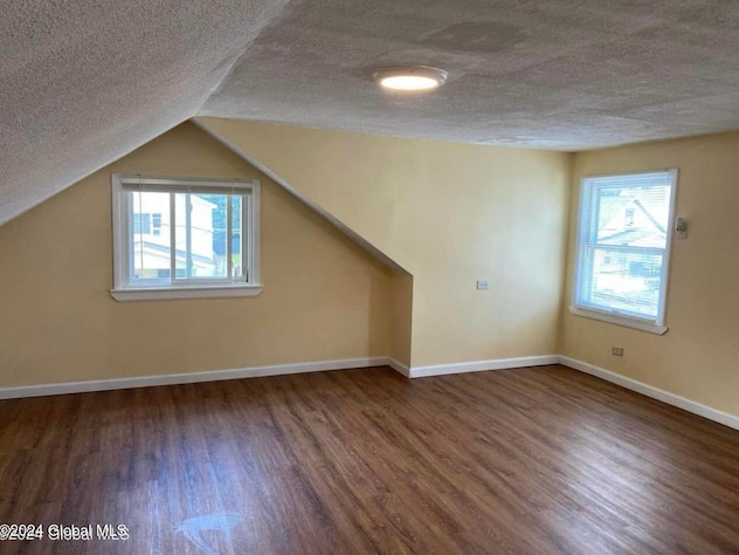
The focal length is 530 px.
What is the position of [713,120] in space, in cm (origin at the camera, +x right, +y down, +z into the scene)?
(229, -105, 353)

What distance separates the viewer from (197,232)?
4731 mm

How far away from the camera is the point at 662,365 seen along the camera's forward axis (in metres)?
4.61

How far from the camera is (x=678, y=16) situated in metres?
1.76

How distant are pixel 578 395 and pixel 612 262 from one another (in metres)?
1.35

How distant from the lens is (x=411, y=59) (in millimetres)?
2299

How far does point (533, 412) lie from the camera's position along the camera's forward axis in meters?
4.30

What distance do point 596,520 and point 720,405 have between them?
209 cm

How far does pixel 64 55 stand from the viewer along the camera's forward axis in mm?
949

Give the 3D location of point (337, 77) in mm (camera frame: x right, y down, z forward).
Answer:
(-160, -992, 2641)

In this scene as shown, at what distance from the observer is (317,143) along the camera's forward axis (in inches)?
173

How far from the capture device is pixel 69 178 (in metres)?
3.34

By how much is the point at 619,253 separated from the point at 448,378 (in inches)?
79.4

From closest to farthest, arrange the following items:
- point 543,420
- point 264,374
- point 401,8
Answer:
point 401,8 < point 543,420 < point 264,374

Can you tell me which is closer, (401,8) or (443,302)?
(401,8)

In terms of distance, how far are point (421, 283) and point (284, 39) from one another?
3.23 meters

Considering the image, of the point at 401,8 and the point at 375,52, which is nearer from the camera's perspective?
the point at 401,8

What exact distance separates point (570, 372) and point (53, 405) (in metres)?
4.70

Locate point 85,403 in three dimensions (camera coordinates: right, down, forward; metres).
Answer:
(-2.25, 1.00, 4.22)

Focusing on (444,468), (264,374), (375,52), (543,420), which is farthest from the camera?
(264,374)

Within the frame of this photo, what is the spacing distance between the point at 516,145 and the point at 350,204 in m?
1.73

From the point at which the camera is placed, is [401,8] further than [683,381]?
No

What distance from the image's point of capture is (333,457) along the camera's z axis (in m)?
3.43
